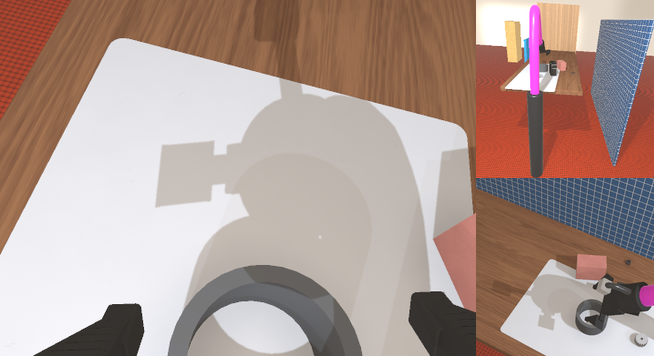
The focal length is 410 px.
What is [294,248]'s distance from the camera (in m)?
0.267

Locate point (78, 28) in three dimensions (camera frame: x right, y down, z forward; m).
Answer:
(-0.130, -0.122, 0.334)

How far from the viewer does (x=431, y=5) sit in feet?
1.349

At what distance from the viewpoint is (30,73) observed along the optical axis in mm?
307

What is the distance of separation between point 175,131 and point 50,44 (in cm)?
12.7

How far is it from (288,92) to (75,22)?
0.184 m

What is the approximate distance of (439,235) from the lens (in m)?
0.276

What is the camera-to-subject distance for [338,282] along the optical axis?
0.260 metres

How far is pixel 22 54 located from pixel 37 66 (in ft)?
2.967

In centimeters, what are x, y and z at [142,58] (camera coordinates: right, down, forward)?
(-7.6, -9.6, 32.7)

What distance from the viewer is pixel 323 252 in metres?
0.269

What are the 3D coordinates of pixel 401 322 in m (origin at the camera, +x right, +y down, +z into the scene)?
(0.103, 0.092, 0.253)

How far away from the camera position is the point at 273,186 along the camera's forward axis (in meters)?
0.288

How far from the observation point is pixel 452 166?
0.317 meters

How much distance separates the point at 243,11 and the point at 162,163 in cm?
17.5

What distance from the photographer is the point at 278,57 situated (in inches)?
13.74
